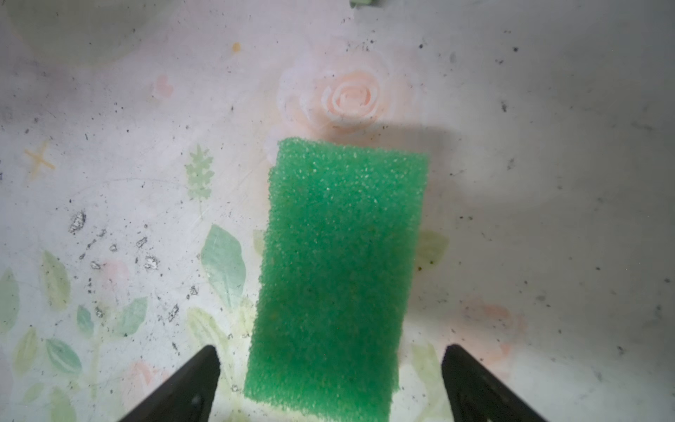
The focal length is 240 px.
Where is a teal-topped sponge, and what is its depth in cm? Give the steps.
Position in the image: (345, 194)
Endpoints: (261, 270), (409, 292)
Span in the image = sqrt((409 - 261)^2 + (292 - 270)^2) = 150 px
Physical span ≈ 6.6 cm
Depth = focal length * physical span / span in the image = 240 * 6.6 / 150 = 10.6 cm
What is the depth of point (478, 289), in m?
0.135
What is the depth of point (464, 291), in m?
0.136
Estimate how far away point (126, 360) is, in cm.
17.0
